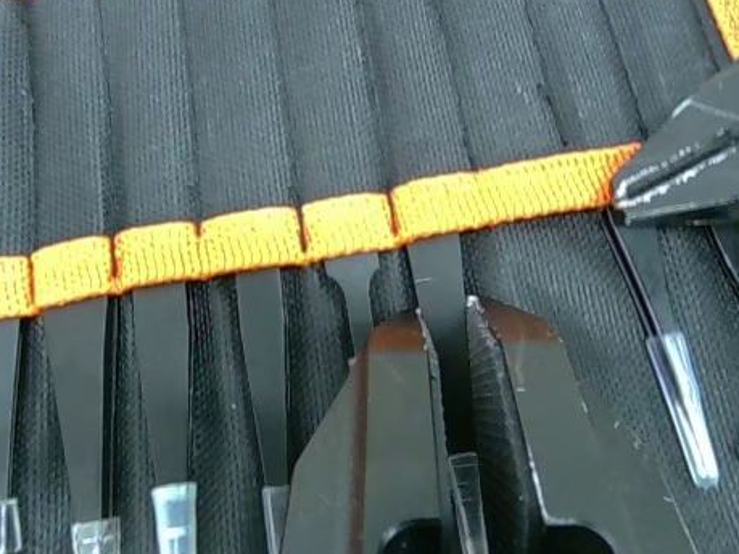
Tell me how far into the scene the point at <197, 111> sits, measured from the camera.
114 millimetres
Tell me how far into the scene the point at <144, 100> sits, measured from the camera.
115 millimetres
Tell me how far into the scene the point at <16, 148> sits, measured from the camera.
112 millimetres
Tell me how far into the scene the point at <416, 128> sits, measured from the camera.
111 millimetres
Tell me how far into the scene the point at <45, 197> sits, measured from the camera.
109 millimetres
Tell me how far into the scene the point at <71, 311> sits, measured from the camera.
104 millimetres
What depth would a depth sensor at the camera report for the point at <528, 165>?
108 millimetres
